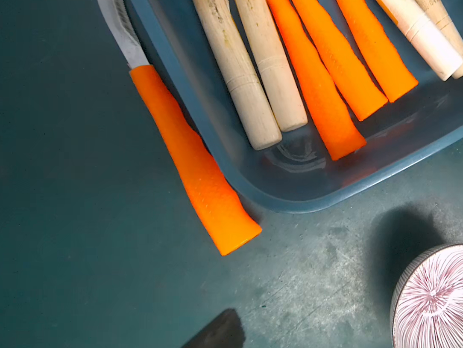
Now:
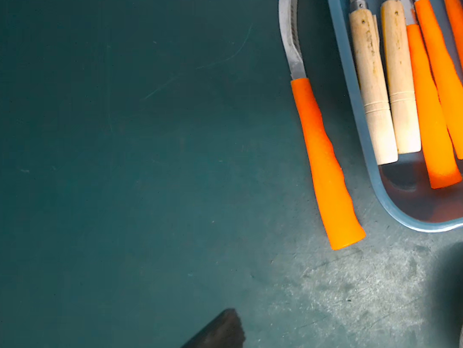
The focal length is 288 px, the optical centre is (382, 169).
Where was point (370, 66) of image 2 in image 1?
[219, 35]
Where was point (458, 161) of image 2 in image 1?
[358, 123]
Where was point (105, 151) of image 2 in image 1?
out of view
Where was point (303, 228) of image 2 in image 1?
[189, 240]
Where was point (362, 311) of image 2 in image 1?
[282, 314]
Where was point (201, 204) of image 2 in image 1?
[49, 240]
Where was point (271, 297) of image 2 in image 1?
[166, 326]
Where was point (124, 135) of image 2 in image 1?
out of view
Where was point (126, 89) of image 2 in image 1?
out of view
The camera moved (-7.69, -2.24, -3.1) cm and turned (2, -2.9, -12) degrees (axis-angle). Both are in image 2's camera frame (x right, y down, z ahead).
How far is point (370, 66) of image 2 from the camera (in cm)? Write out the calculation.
Match in image 1: (219, 35)
Lens distortion: small, but non-square pixels can throw off triangulation
Depth by eye ≈ 25.0 cm
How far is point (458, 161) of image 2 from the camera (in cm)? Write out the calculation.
Match in image 1: (358, 123)
Lens distortion: small
With the camera's turn undone = (358, 123) rotated by (-2, 2.9, 12) degrees = (382, 131)
Parallax in x = 382 − 458 = -76 px
Pixels from centre = 382 − 382 = 0 px
Depth = (focal length × move right − pixels from centre × move ahead) / parallax = (288 × (-7.69) − 0 × (-3.1)) / (-76) = (-2214.72 − 0) / (-76) = -2214.72 / (-76) = 29.1 cm
